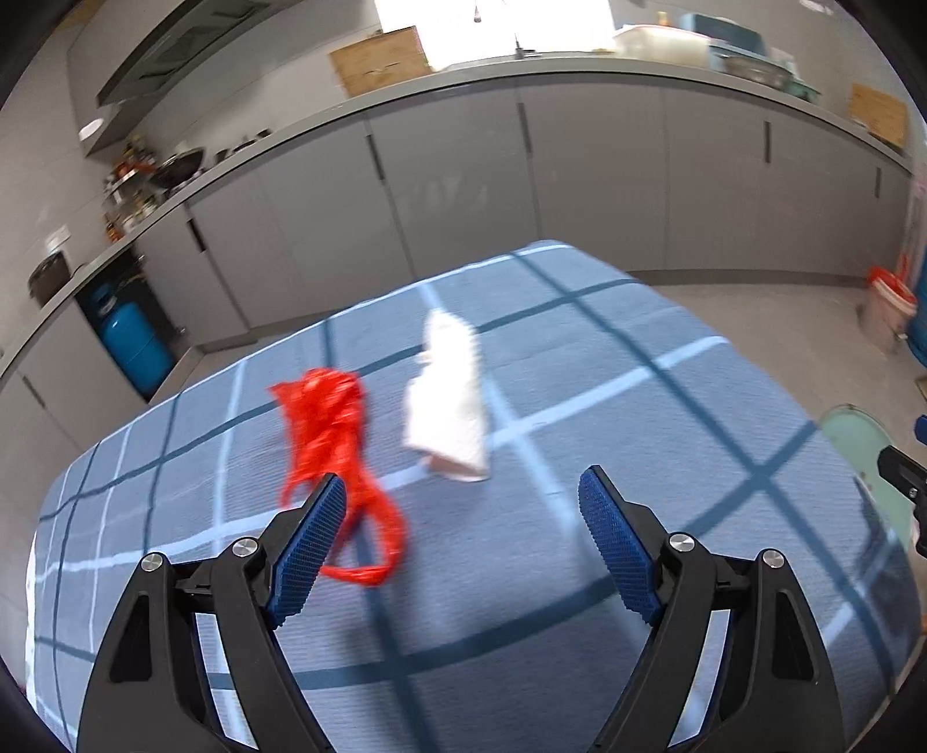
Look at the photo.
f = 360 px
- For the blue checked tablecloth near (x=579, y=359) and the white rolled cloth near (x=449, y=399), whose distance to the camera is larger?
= blue checked tablecloth
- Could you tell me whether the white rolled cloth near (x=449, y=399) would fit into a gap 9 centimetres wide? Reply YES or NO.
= YES
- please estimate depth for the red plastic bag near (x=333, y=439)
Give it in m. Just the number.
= 0.197
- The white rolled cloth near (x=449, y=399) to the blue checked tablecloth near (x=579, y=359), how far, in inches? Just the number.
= 4.0
